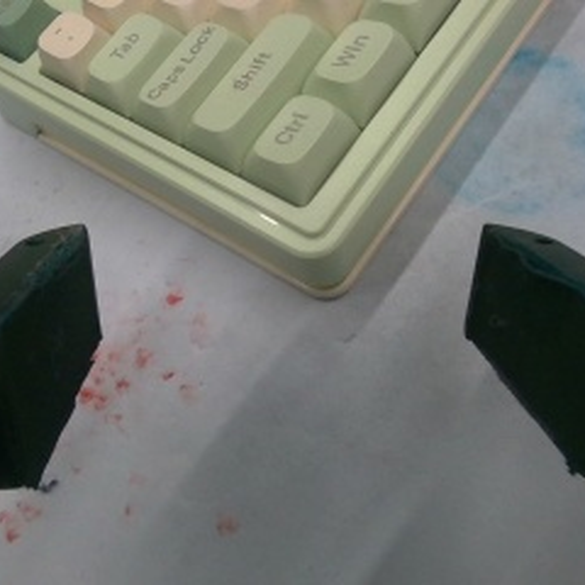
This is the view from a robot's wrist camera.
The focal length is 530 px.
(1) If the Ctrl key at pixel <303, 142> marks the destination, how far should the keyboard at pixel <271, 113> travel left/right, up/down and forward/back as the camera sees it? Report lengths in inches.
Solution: 0.3 in to the right; 0.4 in down; 0.4 in back
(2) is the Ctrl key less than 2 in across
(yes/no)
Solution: yes
